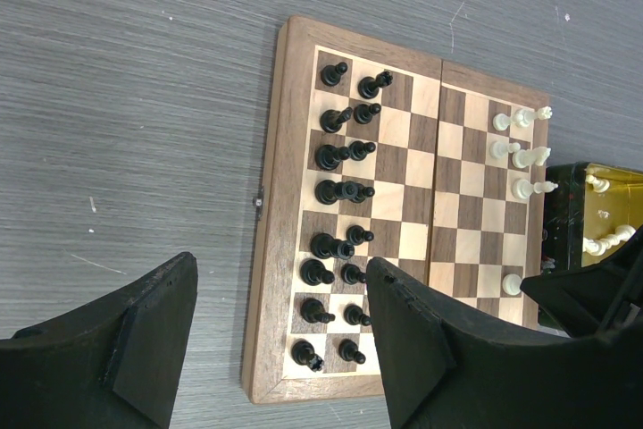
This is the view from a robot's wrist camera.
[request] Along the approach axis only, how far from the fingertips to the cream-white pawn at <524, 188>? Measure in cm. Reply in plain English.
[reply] To be level with the cream-white pawn at <524, 188>, the gripper must still advance 17.3 centimetres.
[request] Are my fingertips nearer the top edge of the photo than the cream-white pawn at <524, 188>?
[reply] No.
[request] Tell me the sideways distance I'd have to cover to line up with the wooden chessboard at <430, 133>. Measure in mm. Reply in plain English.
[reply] The left/right gap between the gripper fingers and the wooden chessboard at <430, 133> measures 126 millimetres to the right.
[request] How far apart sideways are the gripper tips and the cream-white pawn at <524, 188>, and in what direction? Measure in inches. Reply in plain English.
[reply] The off-center distance of the cream-white pawn at <524, 188> from the gripper centerline is 9.0 inches to the right.
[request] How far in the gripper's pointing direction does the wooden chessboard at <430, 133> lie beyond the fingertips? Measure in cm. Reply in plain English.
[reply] Along where the gripper points, the separation between its tips and the wooden chessboard at <430, 133> is 18.5 centimetres.
